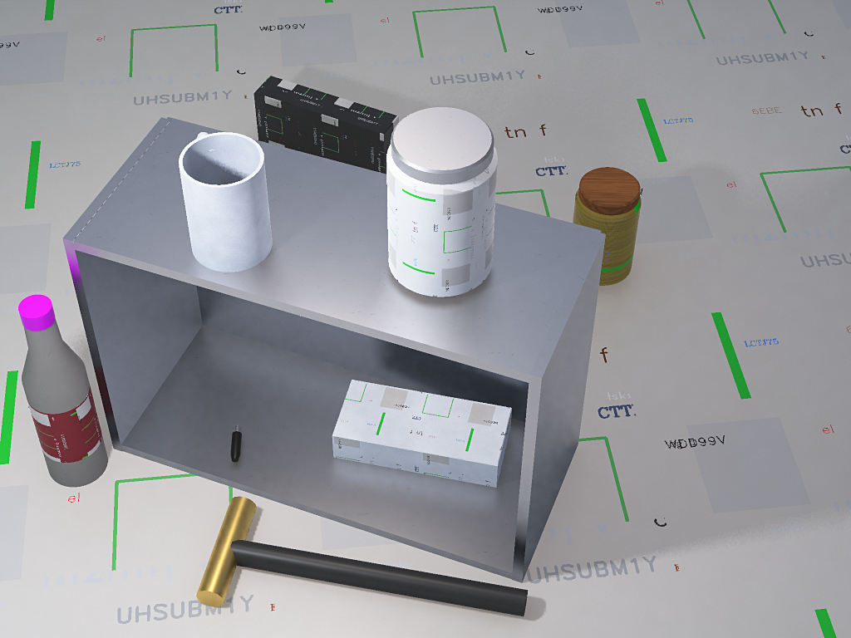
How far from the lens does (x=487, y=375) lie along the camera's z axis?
1.478 meters

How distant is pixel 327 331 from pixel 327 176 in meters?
0.237

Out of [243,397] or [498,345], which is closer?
[498,345]

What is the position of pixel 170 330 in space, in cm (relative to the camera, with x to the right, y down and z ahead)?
(-26.7, 1.2, 152.4)

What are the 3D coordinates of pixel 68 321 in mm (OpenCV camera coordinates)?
(-396, 3, 1616)

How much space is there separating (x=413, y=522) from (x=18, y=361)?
48.0cm

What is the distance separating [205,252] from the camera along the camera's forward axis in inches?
48.87

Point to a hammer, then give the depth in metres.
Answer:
[339,571], 1.366 metres

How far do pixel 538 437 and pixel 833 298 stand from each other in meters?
0.566

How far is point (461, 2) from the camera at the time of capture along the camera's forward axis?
2.043 m

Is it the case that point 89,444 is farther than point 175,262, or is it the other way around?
point 89,444

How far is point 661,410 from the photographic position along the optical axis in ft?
5.029

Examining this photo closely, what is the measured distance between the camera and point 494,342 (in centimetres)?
119.6

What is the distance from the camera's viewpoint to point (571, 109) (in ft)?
6.167

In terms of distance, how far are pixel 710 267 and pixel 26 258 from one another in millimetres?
791

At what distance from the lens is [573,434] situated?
1.448 m

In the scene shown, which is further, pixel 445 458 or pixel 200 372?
pixel 200 372

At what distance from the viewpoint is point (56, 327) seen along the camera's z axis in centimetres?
133.3

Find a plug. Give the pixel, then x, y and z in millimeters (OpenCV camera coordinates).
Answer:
[236,444], at (-191, 127, 1473)
